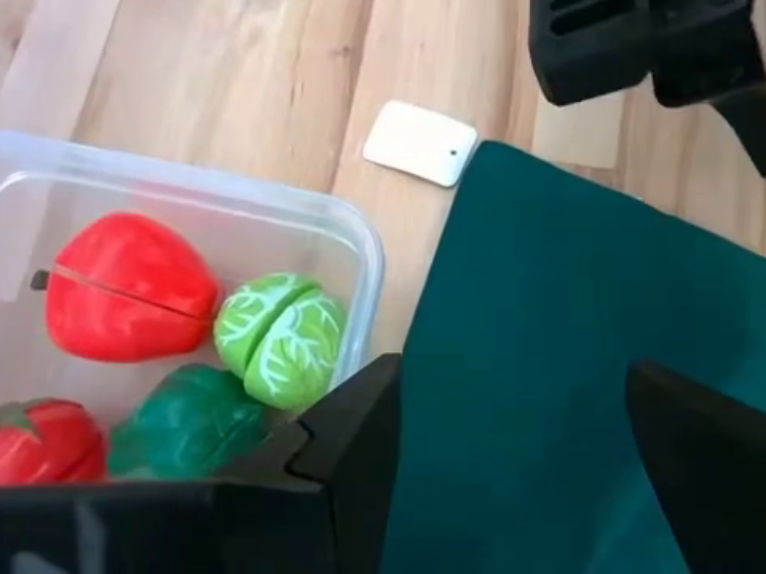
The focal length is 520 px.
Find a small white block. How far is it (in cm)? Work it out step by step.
Position in the image: (422, 142)
Edge pixels: (374, 127), (468, 159)
Span in pixels = √((468 - 374)² + (159 - 127)²) = 99 px
Actual span ≈ 5.0 cm
Distance = focal length · actual span / span in pixels = 520 · 5.0 / 99 = 26.3 cm
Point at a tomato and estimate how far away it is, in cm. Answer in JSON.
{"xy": [35, 444], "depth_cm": 18.1}
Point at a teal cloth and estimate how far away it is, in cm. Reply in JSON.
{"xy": [581, 284], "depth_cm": 23.6}
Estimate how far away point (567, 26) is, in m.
0.14
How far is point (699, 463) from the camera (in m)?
0.08
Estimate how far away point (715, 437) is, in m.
0.08
